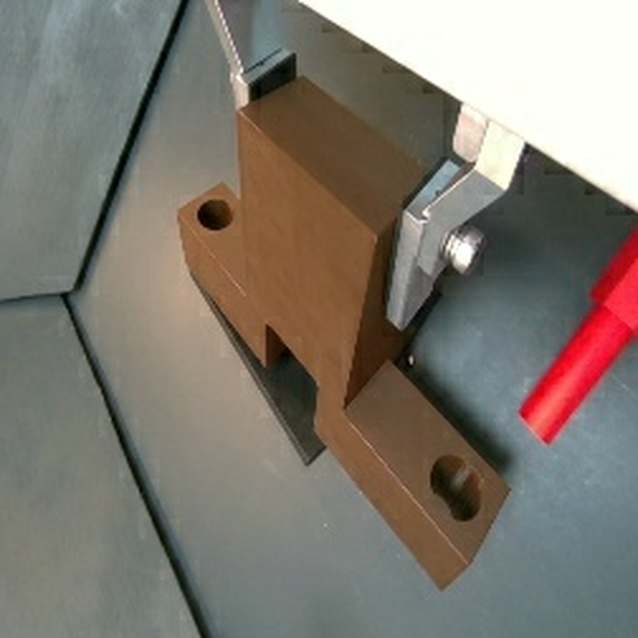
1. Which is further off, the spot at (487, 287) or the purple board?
no purple board visible
2. Is a red pen visible?
yes
3. How far does the camera sit from the spot at (41, 100) (mm)?
317 millimeters
